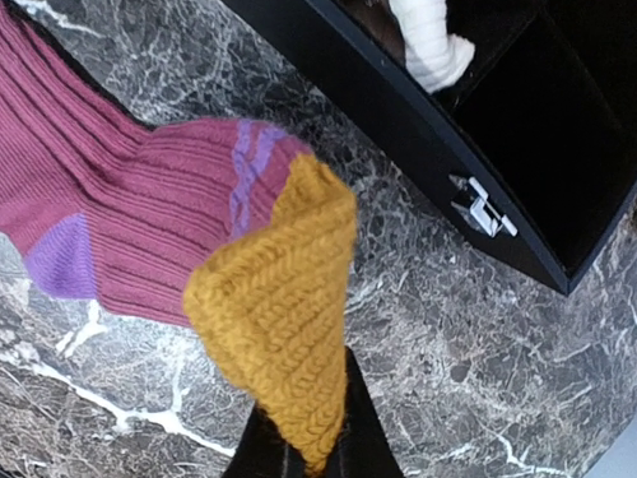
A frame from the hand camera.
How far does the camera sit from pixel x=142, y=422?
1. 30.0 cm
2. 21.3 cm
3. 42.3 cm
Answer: 2
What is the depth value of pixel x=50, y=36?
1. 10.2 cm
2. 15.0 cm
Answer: 2
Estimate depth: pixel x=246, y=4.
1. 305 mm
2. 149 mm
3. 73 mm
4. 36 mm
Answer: 2
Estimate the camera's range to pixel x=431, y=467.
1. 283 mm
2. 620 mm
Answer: 1
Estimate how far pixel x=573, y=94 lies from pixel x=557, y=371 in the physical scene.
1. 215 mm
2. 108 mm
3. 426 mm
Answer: 1
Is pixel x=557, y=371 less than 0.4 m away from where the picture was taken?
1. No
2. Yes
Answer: 2
